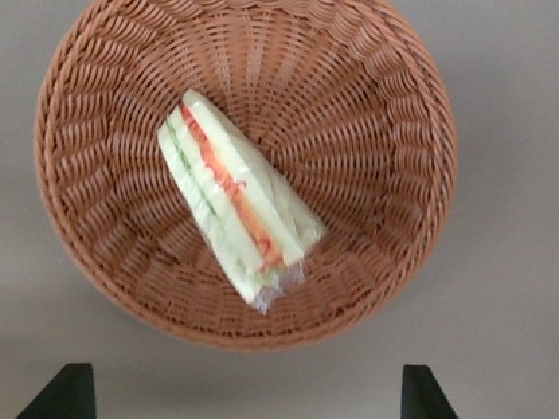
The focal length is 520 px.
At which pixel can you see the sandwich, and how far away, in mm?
(241, 202), 326 mm

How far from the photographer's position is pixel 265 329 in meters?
0.419

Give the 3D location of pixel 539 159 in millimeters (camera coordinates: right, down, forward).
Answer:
(207, -40, 409)

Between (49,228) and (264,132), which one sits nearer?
(264,132)

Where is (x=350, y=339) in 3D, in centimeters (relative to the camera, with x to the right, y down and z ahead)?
(6.5, 11.9, 47.6)

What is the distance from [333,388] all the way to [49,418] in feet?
1.343

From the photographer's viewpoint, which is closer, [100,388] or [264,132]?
[264,132]

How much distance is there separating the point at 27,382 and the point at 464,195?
43.8 cm

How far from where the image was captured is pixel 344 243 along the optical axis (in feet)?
1.397

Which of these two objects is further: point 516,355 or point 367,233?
point 516,355

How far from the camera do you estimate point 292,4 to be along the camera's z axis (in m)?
0.350

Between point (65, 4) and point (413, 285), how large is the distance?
0.354m

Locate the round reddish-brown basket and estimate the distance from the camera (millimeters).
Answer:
[395,144], 391 millimeters

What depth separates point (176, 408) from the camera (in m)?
0.511

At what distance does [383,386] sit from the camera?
496mm

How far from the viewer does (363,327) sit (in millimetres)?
471

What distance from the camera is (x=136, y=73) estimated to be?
0.380 meters

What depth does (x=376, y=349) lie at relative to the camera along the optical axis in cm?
48.0

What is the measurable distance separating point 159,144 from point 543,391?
0.423m
